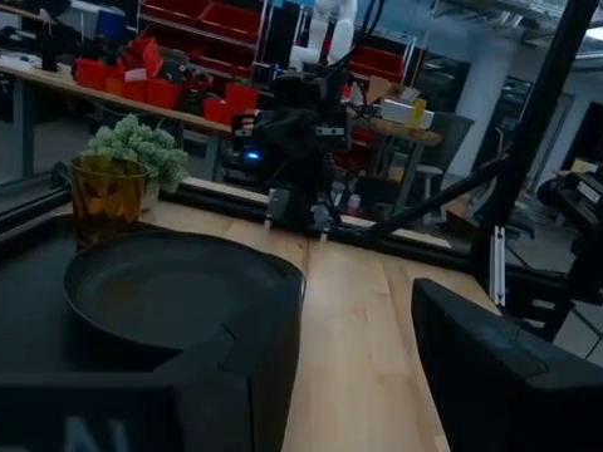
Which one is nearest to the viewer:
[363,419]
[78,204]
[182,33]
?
[363,419]

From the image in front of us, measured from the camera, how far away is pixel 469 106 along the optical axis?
4.819 meters

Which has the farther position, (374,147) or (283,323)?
(374,147)

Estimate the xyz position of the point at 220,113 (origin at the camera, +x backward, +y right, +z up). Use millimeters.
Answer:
(-2211, -430, 601)

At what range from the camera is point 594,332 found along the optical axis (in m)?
2.358

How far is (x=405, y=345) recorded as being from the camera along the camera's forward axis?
19.42 inches

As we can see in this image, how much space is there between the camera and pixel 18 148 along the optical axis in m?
2.737

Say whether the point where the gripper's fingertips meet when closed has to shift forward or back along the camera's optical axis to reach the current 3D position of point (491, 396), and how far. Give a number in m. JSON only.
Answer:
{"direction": "back", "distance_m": 0.043}

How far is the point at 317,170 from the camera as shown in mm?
730

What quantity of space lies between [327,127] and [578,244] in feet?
1.916

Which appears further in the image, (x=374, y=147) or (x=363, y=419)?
(x=374, y=147)

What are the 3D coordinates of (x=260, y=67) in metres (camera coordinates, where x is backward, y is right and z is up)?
(-3.366, -0.331, 1.302)

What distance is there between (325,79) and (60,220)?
0.405 m

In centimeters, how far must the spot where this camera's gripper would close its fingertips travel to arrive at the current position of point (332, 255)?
59.3

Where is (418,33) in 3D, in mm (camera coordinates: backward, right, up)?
(-4553, 1339, 2196)

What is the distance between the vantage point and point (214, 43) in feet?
11.594

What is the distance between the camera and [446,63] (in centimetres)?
467.1

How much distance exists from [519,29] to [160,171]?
5.180 metres

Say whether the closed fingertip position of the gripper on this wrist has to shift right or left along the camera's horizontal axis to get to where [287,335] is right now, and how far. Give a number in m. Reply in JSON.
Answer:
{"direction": "left", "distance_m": 0.020}

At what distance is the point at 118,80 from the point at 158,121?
0.941ft

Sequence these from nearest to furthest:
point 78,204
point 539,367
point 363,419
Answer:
point 539,367
point 363,419
point 78,204

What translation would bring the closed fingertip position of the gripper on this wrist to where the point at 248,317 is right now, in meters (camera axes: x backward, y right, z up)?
(0.028, -0.028, 0.002)

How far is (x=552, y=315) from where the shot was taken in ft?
2.554

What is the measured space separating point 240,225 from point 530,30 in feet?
16.901

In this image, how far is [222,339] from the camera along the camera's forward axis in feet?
0.232

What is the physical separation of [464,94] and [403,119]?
10.116 ft

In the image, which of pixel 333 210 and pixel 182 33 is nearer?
pixel 333 210
